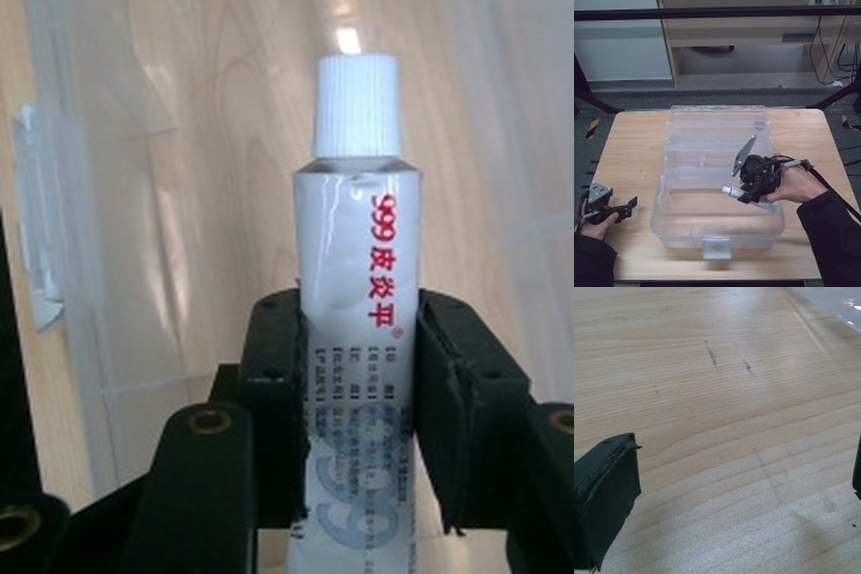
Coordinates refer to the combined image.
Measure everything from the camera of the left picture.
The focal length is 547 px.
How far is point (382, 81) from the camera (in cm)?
9.2
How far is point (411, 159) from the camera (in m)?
0.261
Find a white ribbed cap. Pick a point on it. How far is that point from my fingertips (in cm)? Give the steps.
Where the fingertips would meet: at (353, 332), depth ≈ 11.2 cm
White ribbed cap: at (357, 103), depth ≈ 9.2 cm
Ahead = object depth - fingertip depth = 9.2 - 11.2 = -2.0 cm
Right of the fingertips ≈ -0.1 cm
Down from the fingertips ≈ -4.0 cm
Distance = √(ahead² + right² + down²) = √((-2.0)² + (-0.1)² + (-4.0)²) = 4.5 cm
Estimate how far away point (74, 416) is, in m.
0.251
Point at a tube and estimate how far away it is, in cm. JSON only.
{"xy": [357, 364], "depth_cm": 9.3}
